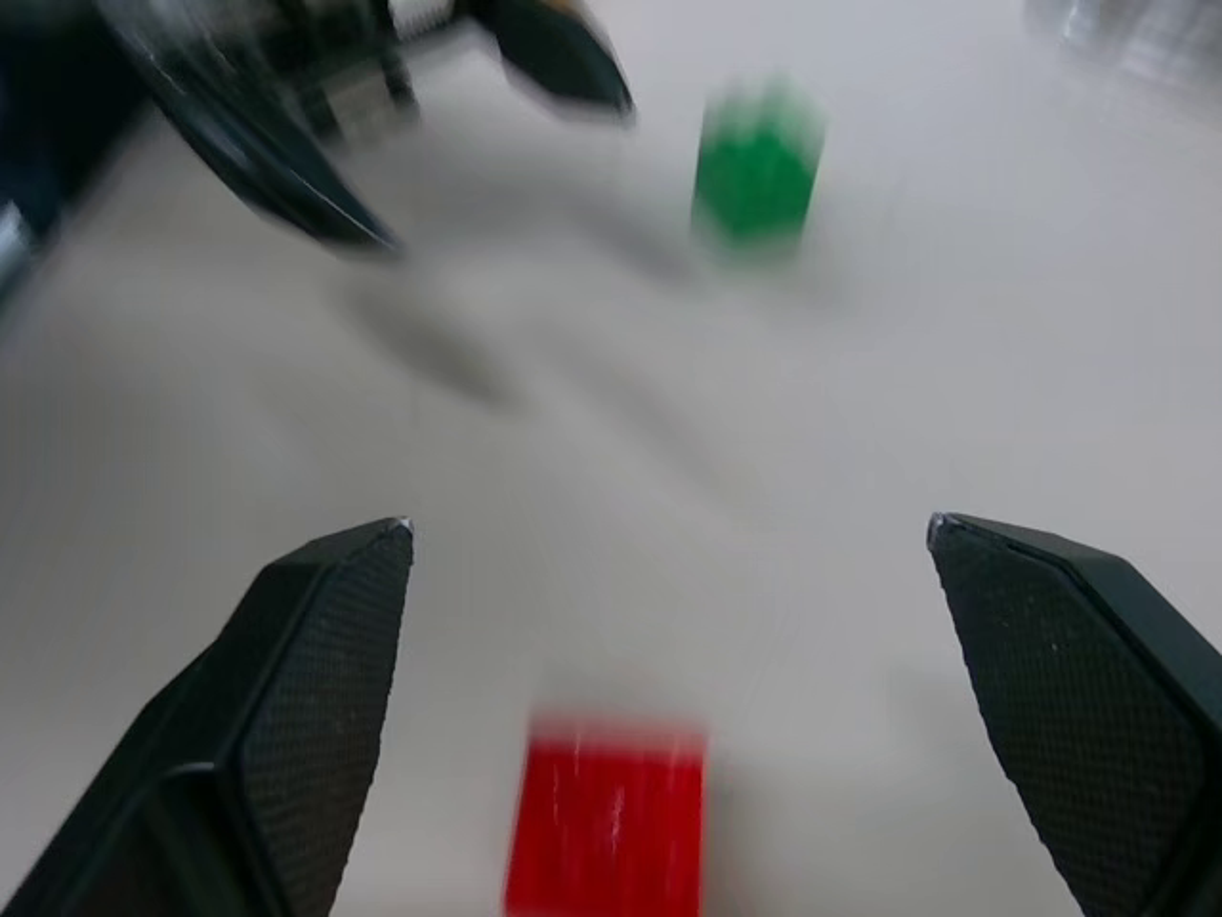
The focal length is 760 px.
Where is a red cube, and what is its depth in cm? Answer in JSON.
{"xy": [606, 837], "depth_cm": 12.9}
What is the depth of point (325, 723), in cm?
7.2
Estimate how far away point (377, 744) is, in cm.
8.7
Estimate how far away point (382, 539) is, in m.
0.090
